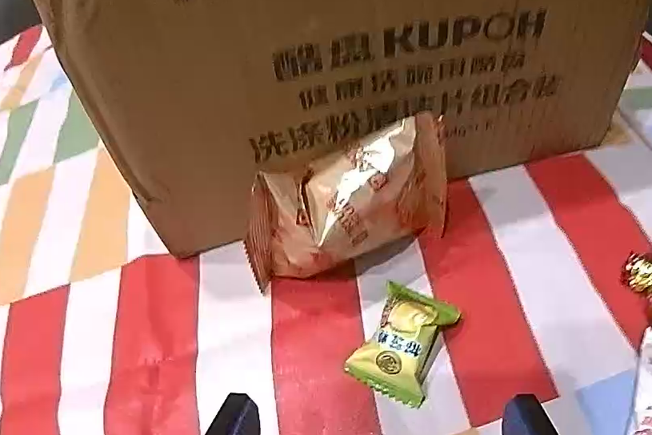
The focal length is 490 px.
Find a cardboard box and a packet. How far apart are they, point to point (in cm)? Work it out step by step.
Cardboard box: pixel (250, 9), depth: about 12.9 cm
Packet: pixel (379, 190), depth: about 16.7 cm
Difference in the image plane: about 6.4 cm
Depth difference = 16.7 - 12.9 = 3.8 cm
Total distance = sqrt(difference in the image plane^2 + depth difference^2) = sqrt(6.4^2 + 3.8^2) = 7.4 cm
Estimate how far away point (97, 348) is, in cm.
19.4
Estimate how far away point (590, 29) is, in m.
0.171
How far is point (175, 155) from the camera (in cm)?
16.6
